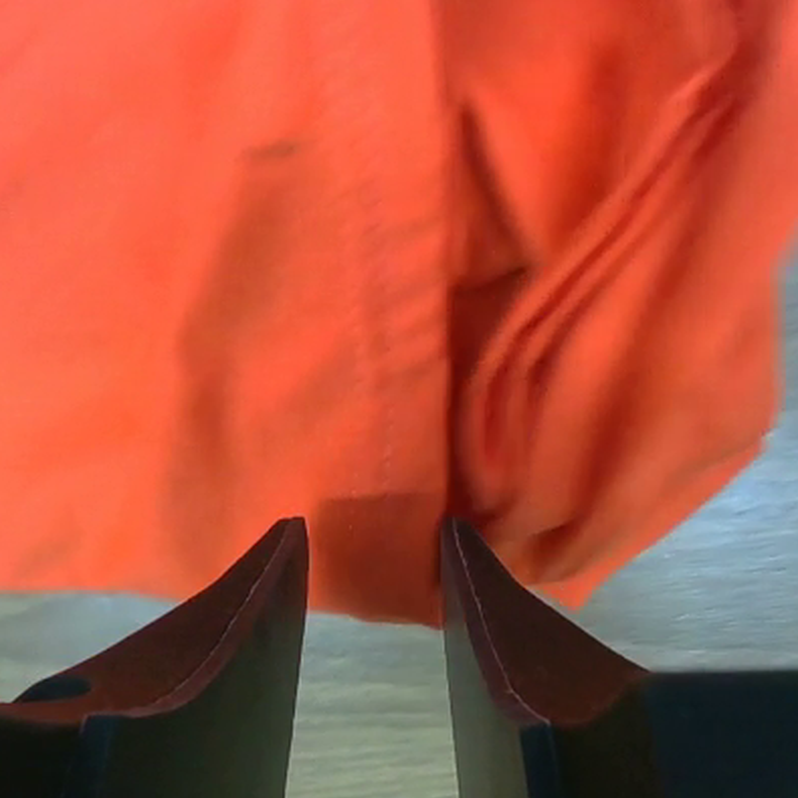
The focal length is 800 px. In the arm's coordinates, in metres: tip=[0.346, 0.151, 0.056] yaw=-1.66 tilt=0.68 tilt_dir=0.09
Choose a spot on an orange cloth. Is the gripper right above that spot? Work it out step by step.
Orange cloth: at (162, 247)
Spot straight below the gripper: (385, 510)
Error right in the picture ≈ -0.049 m
Error up in the picture ≈ 0.055 m
Picture right, in the arm's axes = (cos(yaw), sin(yaw)) = (cos(-1.66), sin(-1.66)) = (-0.089, -0.996)
Picture up, in the arm's axes = (-sin(yaw), cos(yaw)) = (0.996, -0.089)
Move = error right · picture right + error up · picture up = -0.049 · (-0.089, -0.996) + 0.055 · (0.996, -0.089) = (0.059, 0.044) m
New position = tip + move = (0.346, 0.151) + (0.059, 0.044) = (0.405, 0.195) m
Distance to move = √(0.059² + 0.044²) = 0.074 m
Lined up (within 0.02 m)? 0.074 ≥ 0.02, so no
